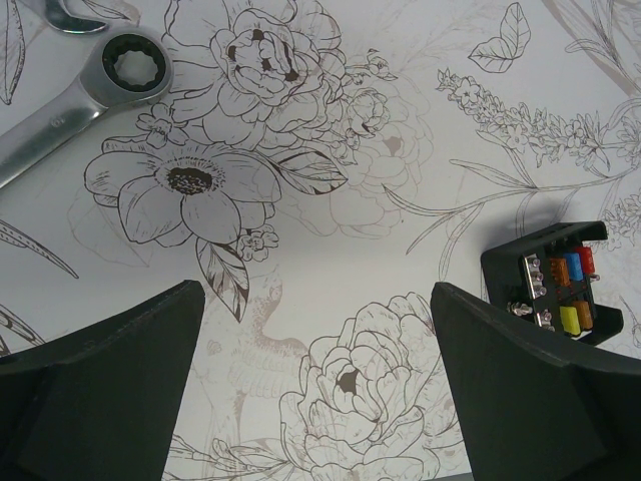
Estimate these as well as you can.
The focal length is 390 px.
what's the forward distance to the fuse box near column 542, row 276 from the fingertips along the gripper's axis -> 6.9 cm
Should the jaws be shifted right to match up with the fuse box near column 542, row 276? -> yes
